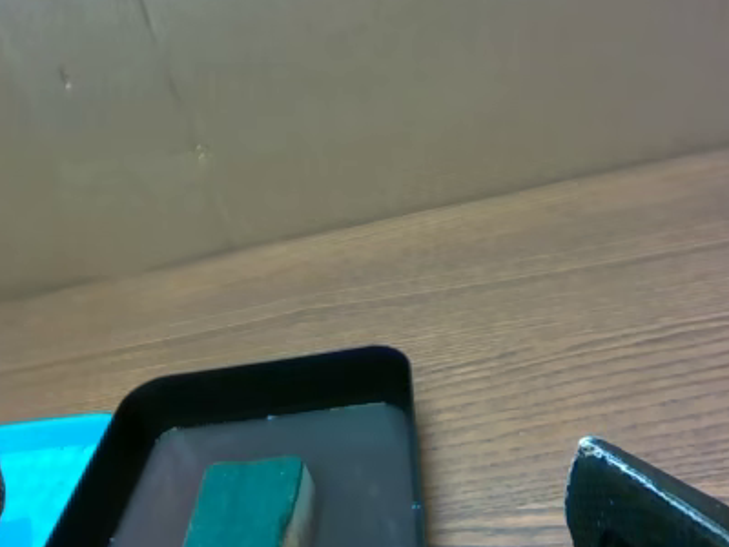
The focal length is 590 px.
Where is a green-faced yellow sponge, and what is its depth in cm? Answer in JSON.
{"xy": [246, 538], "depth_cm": 27.0}
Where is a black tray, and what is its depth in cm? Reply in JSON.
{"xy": [352, 378], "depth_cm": 37.0}
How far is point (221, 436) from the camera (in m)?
0.388
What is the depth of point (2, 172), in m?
0.645
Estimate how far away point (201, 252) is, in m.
0.674
